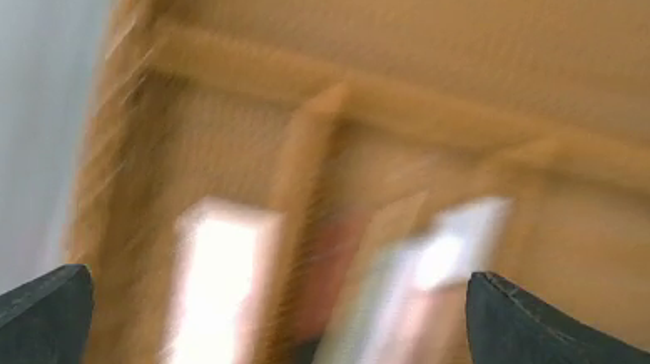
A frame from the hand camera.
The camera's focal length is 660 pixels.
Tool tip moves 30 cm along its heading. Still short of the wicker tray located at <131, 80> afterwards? nope
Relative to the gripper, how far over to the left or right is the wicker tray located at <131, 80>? left: 84 mm
